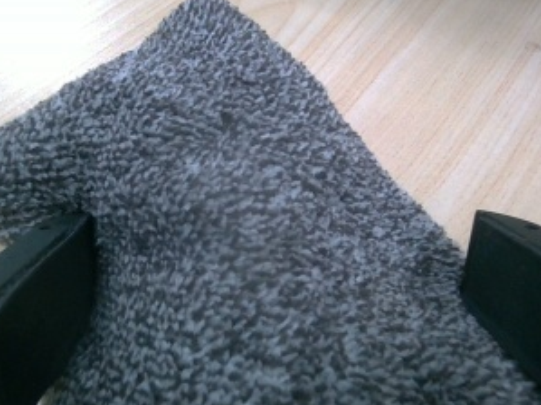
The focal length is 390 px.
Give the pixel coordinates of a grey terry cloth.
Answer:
(221, 221)

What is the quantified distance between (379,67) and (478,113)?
0.125 ft

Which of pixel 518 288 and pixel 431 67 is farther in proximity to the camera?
pixel 431 67

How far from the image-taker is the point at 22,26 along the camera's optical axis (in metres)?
0.146

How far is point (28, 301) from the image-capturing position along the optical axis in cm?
6.0

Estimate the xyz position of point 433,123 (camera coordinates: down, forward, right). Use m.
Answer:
(-0.027, 0.138, 0.055)

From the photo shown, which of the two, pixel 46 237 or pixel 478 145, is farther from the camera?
pixel 478 145

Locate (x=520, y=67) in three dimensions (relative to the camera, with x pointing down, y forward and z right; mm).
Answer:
(-51, 155, 94)

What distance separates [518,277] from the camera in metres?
0.076

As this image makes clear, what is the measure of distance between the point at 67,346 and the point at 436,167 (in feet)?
0.376

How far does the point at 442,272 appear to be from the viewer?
0.298 feet

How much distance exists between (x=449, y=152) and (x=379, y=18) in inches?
2.66

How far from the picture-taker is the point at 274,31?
154 millimetres

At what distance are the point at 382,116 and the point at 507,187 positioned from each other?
1.75 inches

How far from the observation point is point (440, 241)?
0.094m

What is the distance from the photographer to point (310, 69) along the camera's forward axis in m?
0.146

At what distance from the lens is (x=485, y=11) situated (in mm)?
170

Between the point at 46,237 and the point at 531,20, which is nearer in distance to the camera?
the point at 46,237
